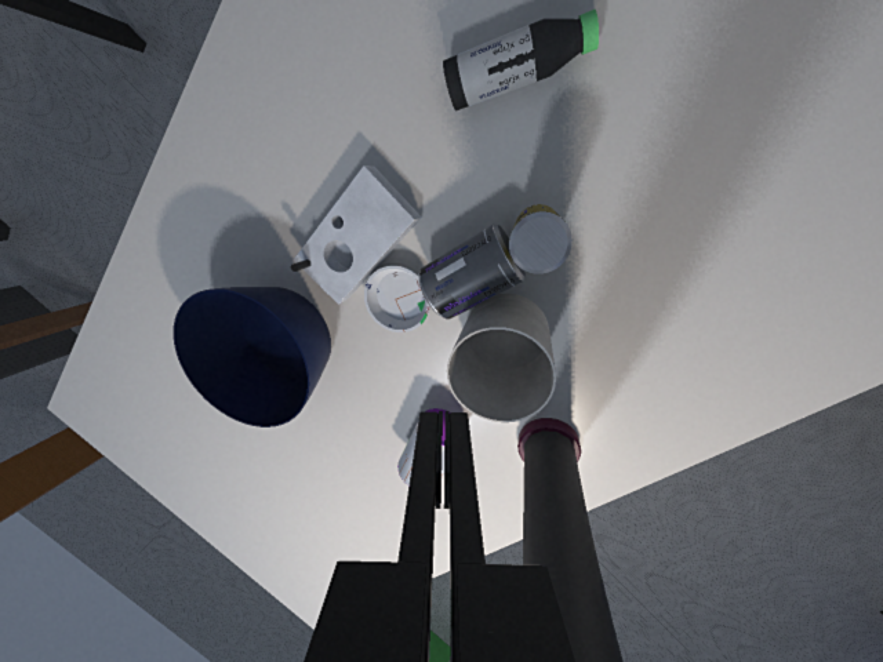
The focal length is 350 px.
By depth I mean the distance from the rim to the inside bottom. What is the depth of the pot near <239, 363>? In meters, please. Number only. 0.099
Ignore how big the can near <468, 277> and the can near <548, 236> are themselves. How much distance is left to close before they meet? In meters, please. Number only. 0.008
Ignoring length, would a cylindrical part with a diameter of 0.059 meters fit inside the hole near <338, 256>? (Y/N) N
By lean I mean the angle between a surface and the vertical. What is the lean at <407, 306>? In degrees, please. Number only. 90
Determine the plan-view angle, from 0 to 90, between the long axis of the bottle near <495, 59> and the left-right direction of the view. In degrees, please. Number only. 15
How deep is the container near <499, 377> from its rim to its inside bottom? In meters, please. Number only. 0.122
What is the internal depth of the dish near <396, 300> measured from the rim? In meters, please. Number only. 0.018
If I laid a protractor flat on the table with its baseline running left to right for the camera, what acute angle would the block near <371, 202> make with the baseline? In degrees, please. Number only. 45
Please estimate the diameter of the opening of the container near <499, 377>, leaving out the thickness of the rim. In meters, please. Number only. 0.110
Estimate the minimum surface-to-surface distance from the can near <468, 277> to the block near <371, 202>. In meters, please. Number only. 0.046
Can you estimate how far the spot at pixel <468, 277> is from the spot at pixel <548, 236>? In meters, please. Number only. 0.112
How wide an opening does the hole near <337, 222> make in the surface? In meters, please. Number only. 0.017
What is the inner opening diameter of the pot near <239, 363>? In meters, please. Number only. 0.205
